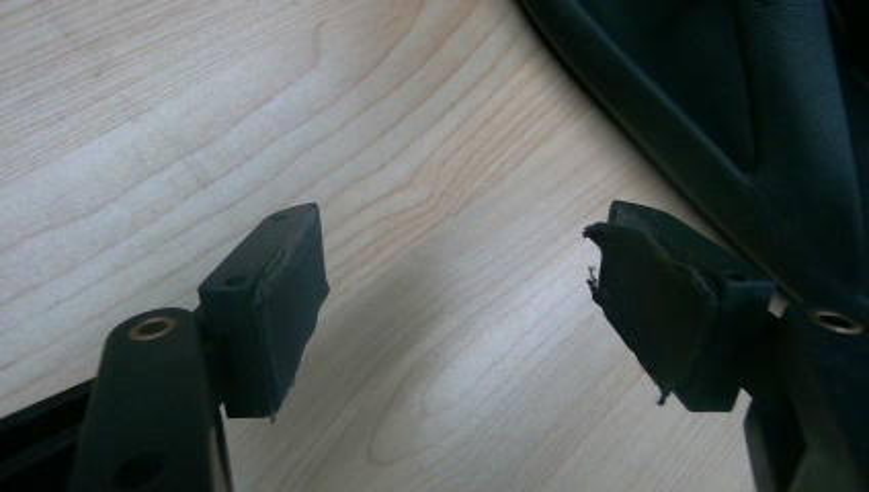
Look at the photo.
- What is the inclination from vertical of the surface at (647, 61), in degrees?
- about 83°
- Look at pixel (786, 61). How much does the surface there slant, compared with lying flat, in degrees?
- about 49°
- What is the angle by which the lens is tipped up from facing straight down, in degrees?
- about 18°
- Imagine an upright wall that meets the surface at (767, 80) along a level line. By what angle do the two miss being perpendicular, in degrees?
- about 70°
